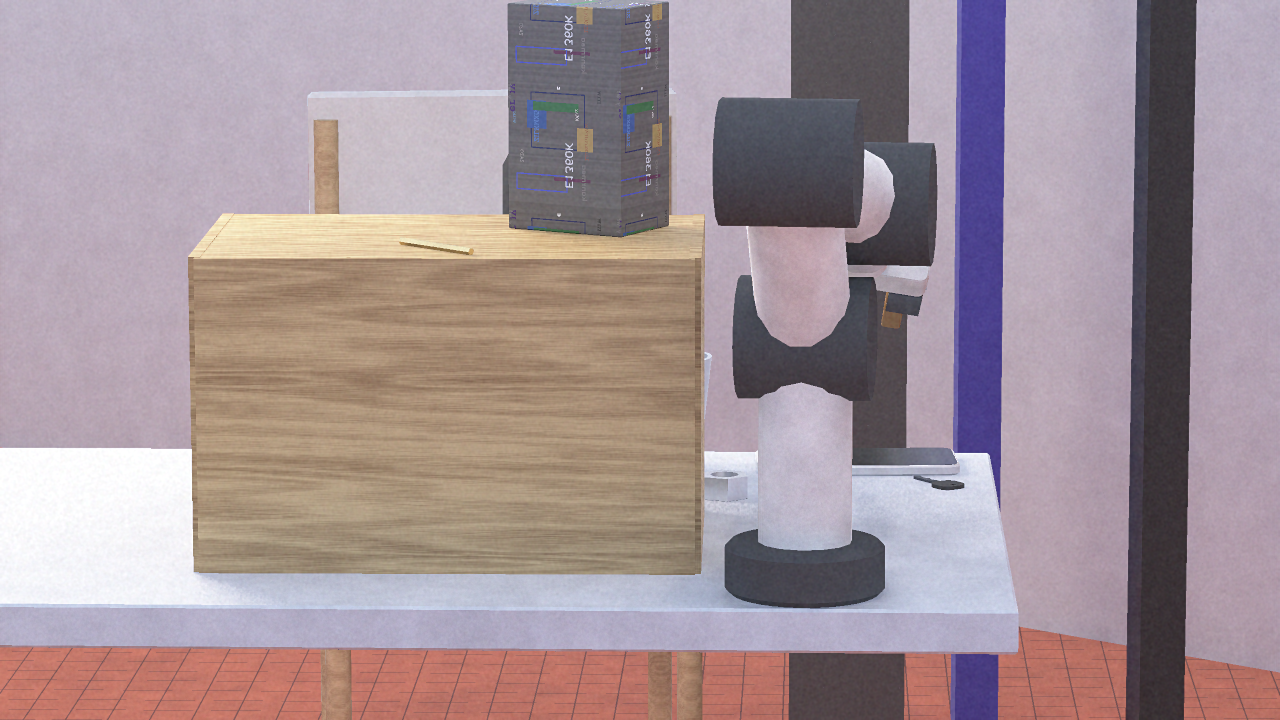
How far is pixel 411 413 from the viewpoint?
323.9cm

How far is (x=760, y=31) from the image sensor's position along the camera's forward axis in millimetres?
6691

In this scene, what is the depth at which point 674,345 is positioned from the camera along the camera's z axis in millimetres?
3226

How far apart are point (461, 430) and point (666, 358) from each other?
0.486 ft

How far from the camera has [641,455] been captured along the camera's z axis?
10.629 feet

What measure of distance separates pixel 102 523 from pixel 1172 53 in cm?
207.7

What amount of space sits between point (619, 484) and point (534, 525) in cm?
6.5

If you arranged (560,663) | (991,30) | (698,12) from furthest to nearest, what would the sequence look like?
(698,12)
(560,663)
(991,30)

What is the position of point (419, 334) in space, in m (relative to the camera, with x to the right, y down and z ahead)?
(-0.150, -0.017, 3.229)

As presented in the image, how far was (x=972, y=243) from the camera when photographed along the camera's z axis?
571.9 cm

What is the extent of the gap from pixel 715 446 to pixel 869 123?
220.9cm

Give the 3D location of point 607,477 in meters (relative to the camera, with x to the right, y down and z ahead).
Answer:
(-0.022, 0.080, 3.243)

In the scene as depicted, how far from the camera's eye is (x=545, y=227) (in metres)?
3.347

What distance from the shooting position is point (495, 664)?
20.719 ft

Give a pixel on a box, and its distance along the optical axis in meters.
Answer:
(588, 116), 3.316 meters

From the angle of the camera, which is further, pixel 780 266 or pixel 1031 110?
pixel 1031 110

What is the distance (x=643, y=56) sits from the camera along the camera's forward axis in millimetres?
3322

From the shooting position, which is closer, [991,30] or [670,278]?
[670,278]
